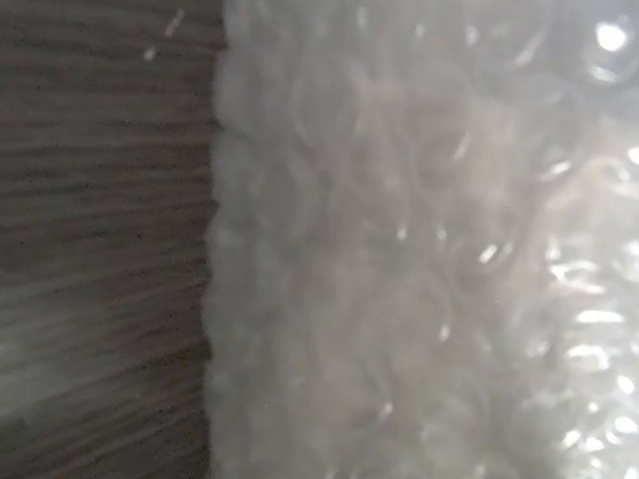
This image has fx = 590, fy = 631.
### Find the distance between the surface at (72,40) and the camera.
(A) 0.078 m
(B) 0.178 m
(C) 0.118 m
A

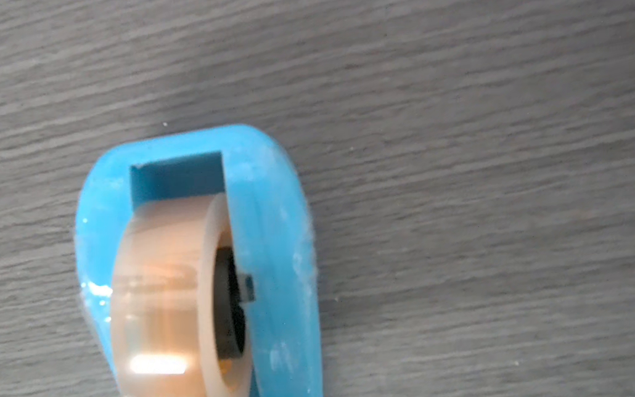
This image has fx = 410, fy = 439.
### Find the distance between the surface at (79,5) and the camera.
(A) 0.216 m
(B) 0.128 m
B

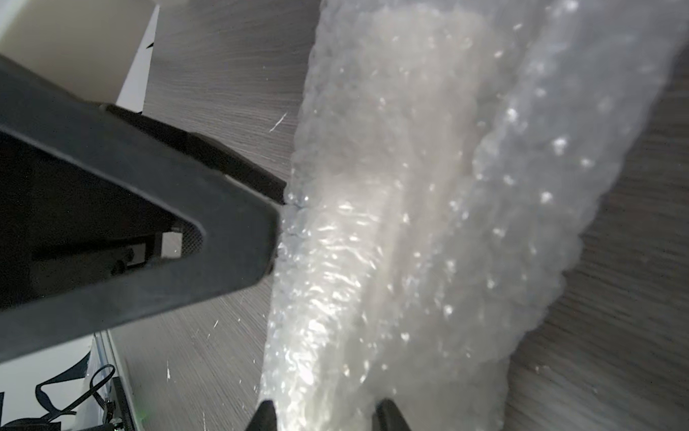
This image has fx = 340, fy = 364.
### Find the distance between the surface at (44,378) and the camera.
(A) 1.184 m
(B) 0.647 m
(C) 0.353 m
B

